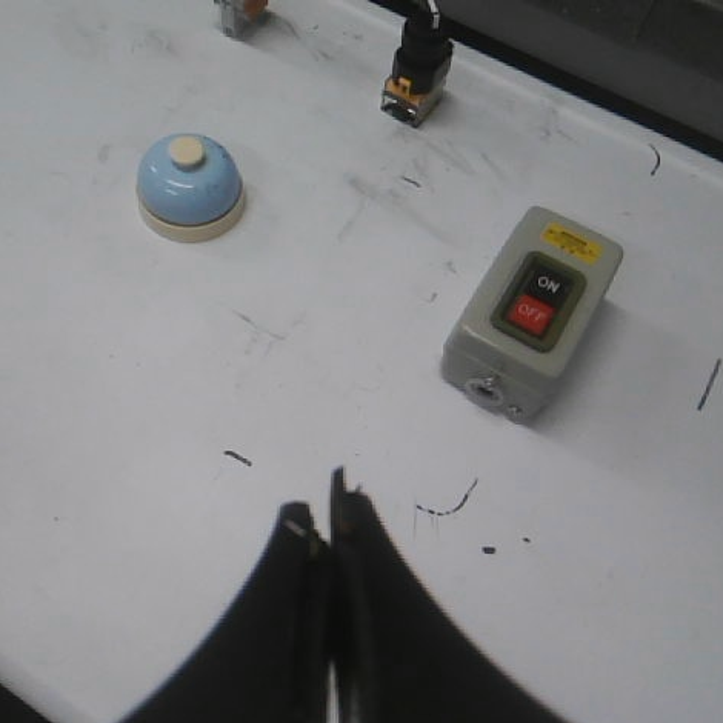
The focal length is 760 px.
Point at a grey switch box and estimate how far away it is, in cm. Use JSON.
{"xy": [514, 339], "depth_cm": 36.3}
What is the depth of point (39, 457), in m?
0.370
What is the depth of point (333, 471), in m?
0.379
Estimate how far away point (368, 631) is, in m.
0.077
